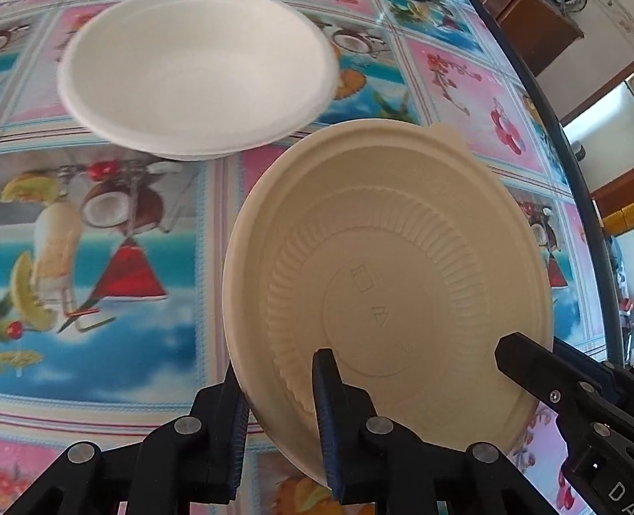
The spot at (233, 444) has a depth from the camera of 73 mm.
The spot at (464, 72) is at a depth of 281 mm.
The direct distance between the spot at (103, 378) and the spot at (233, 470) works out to 88 mm.
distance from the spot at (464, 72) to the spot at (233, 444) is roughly 342 mm
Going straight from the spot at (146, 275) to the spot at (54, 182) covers 72 mm.
